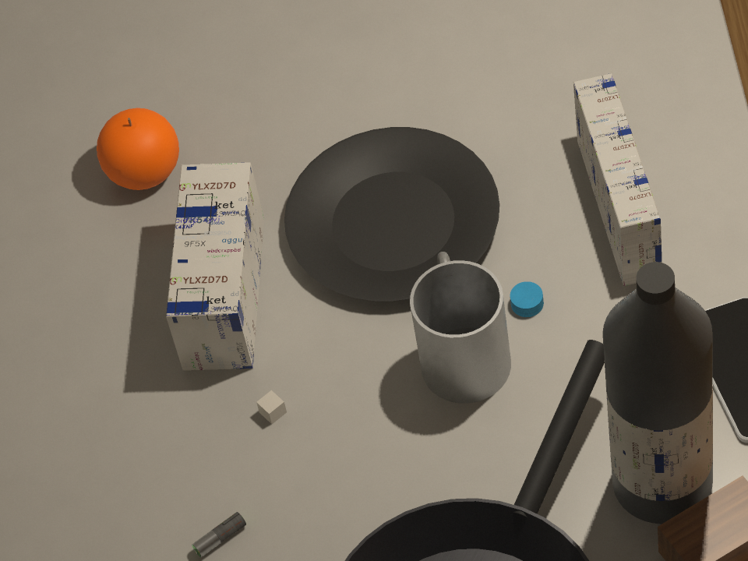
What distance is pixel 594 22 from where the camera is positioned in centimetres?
255.8

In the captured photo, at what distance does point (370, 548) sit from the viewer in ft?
7.214

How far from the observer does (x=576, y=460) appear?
227.0 centimetres

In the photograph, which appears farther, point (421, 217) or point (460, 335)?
point (421, 217)

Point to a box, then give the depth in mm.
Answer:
(216,266), 2323 mm

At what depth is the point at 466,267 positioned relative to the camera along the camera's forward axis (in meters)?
2.278

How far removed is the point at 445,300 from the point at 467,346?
0.087 meters

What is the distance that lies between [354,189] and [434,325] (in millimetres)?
196

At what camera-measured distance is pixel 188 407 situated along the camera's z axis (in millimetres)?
2348

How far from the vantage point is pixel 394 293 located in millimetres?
2376

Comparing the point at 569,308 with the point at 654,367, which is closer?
the point at 654,367

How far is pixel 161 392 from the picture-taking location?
236.0 cm

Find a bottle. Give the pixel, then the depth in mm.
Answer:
(659, 397), 2057 mm

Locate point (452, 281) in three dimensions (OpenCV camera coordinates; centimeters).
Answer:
(7.0, 0.1, 229.7)

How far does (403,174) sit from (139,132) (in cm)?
25.8

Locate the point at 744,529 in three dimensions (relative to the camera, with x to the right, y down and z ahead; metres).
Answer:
(0.313, 0.210, 2.162)

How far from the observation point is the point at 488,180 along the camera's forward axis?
2.437 m

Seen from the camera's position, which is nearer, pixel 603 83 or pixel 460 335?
pixel 460 335

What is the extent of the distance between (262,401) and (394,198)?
0.856 feet
